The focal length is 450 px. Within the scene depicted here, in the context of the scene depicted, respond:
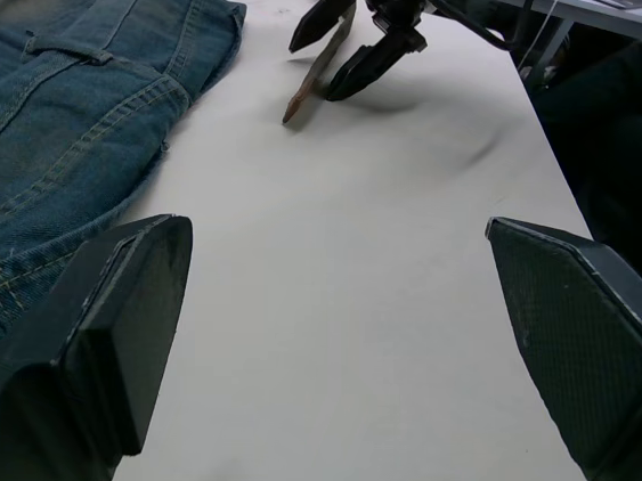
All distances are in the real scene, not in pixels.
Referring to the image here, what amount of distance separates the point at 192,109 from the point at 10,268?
173mm

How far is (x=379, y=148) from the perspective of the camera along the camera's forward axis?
1.023 ft

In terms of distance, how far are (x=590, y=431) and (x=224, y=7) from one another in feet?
1.420

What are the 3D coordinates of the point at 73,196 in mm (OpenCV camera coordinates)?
(-121, -21, 211)

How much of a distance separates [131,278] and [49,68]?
265 millimetres

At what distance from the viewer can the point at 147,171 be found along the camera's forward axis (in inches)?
9.78

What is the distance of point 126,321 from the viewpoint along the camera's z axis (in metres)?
0.062

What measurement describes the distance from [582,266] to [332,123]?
0.270m

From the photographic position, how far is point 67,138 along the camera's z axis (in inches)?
9.27

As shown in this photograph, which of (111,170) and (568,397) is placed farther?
(111,170)

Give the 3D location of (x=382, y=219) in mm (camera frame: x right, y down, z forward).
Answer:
(35, -12, 256)

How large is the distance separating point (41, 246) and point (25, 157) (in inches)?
2.78

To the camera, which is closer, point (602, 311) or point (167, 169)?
point (602, 311)

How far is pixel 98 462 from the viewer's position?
6.4 centimetres

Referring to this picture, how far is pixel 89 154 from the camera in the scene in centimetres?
23.2

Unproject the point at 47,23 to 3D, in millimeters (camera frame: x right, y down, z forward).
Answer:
(-216, -171, 333)

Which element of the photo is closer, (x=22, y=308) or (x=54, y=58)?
(x=22, y=308)

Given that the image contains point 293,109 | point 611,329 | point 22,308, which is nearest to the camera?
point 611,329

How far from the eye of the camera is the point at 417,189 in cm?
28.6

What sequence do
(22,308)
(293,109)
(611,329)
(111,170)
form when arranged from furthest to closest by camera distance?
(293,109) > (111,170) > (22,308) > (611,329)

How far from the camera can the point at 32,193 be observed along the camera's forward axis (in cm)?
20.8

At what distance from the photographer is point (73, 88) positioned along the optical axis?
0.849ft

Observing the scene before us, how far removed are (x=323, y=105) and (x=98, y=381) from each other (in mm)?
308
